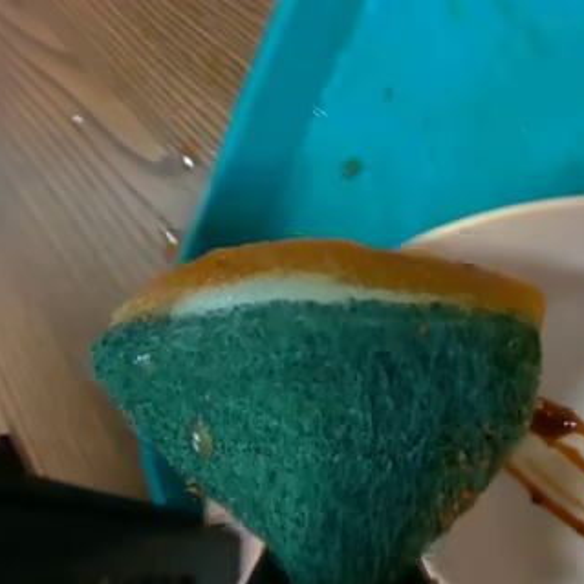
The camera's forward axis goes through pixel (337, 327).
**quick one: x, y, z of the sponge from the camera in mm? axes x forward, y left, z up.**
(68, 2, -4)

